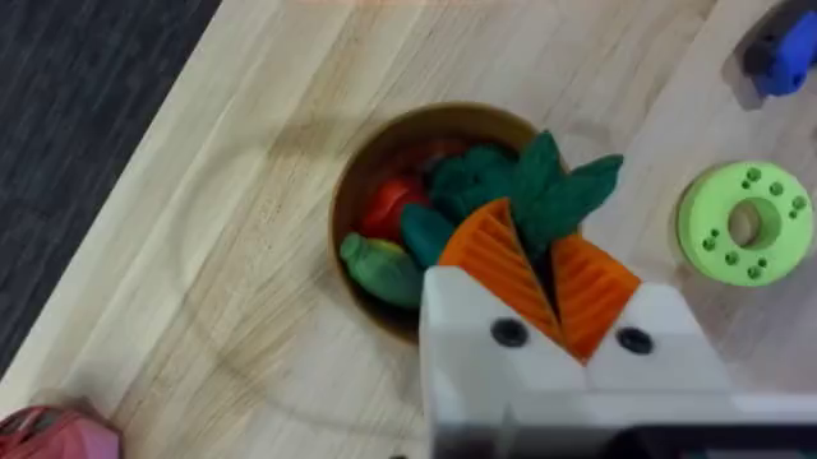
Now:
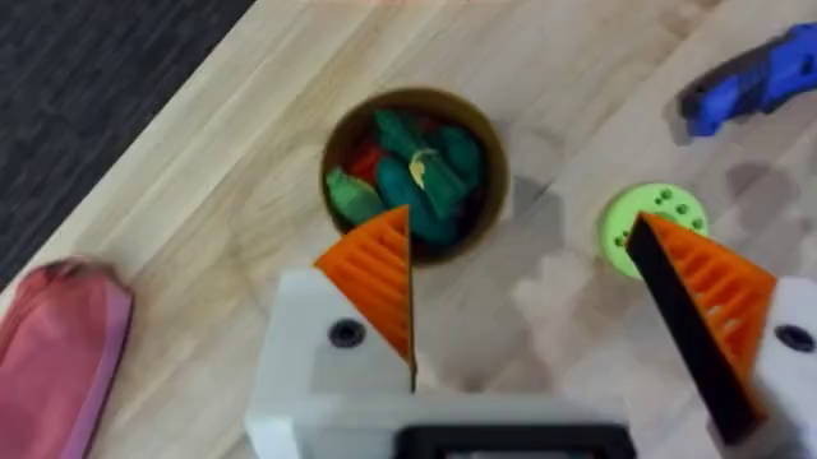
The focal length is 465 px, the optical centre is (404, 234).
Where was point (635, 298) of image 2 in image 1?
[736, 308]
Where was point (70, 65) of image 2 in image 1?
[17, 144]
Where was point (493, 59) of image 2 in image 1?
[504, 50]
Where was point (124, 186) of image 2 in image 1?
[83, 295]
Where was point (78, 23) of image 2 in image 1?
[17, 97]
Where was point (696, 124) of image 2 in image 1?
[770, 81]
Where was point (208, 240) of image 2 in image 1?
[201, 340]
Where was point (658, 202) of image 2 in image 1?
[745, 185]
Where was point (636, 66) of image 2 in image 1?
[678, 26]
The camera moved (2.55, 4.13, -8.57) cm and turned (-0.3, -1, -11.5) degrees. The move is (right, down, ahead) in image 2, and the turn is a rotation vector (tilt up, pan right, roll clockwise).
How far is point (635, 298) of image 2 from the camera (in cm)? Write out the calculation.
Same point in image 1: (736, 308)
Lens distortion: small
Corrected for the turn = (736, 308) rotated by (0.3, 1, 11.5) degrees = (726, 373)
Disparity in x = 726 - 635 = 91 px
Pixels from centre = 726 - 404 = 322 px
Depth = (focal length * move right - pixels from centre * move ahead) / disparity = (465 * 2.55 - 322 * (-8.57)) / 91 = (1185.75 - (-2759.54)) / 91 = 3945.29 / 91 = 43.4 cm
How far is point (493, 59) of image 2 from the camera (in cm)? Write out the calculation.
Same point in image 1: (504, 50)
Lens distortion: small
Corrected for the turn = (504, 50) rotated by (0.3, 1, 11.5) degrees = (548, 71)
Disparity in x = 548 - 493 = 55 px
Pixels from centre = 548 - 404 = 144 px
Depth = (focal length * move right - pixels from centre * move ahead) / disparity = (465 * 2.55 - 144 * (-8.57)) / 55 = (1185.75 - (-1234.08)) / 55 = 2419.83 / 55 = 44.0 cm
